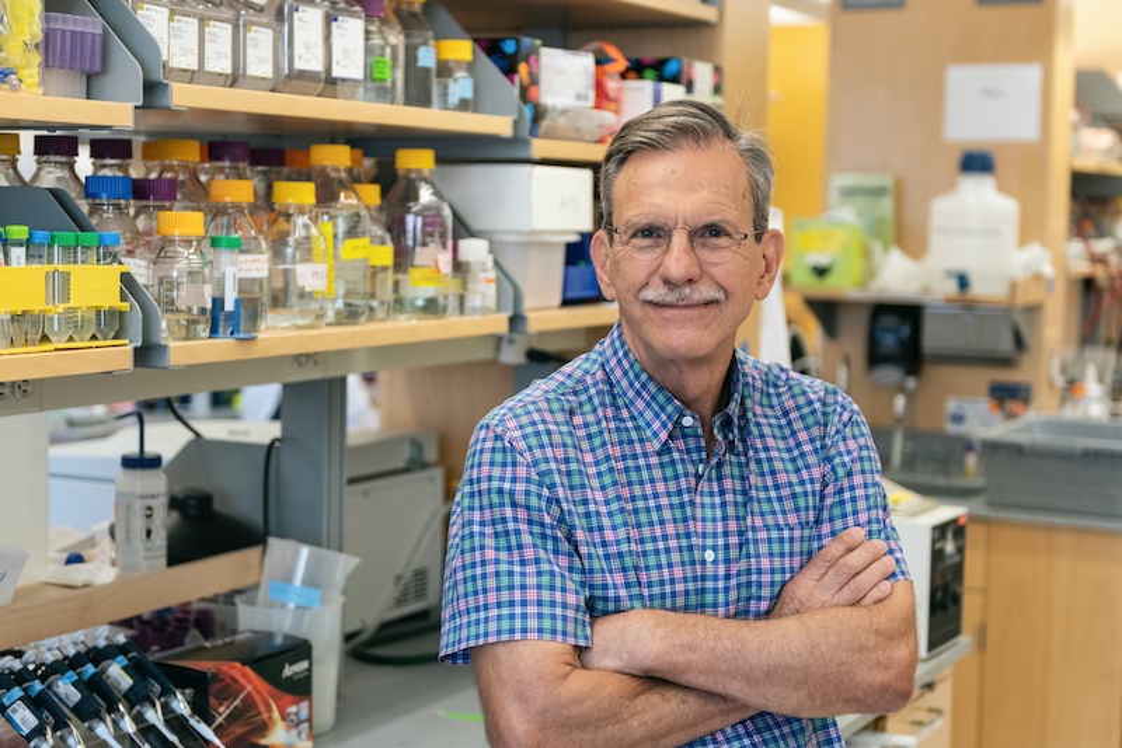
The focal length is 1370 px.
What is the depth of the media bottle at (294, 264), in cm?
201.6
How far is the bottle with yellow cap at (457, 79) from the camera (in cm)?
233.4
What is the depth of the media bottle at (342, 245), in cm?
214.5
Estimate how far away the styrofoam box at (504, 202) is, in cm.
250.2
